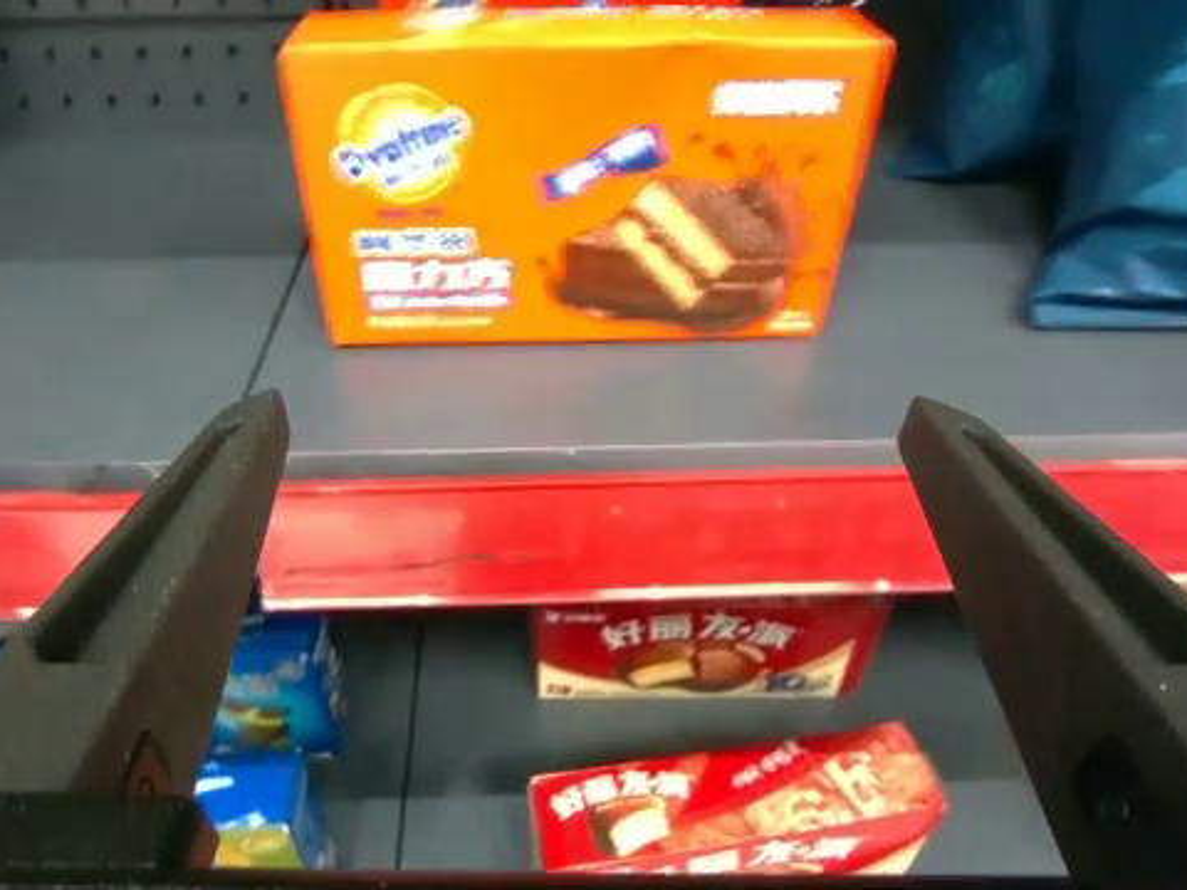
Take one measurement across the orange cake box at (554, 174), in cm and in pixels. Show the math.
Real size ≈ 17.8 cm
Opposite edges: (299, 178), (860, 171)
Size in pixels = √((860 - 299)² + (178 - 171)²) = 561 px
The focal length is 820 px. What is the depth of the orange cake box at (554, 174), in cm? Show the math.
Distance = focal length · real size / size in pixels = 820 · 17.8 / 561 = 26.0 cm
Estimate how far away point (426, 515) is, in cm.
25.3
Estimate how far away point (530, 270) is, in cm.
27.5
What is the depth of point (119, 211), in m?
0.381
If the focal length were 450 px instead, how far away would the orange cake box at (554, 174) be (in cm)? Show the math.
Distance = focal length · real size / size in pixels = 450 · 17.8 / 561 = 14.3 cm
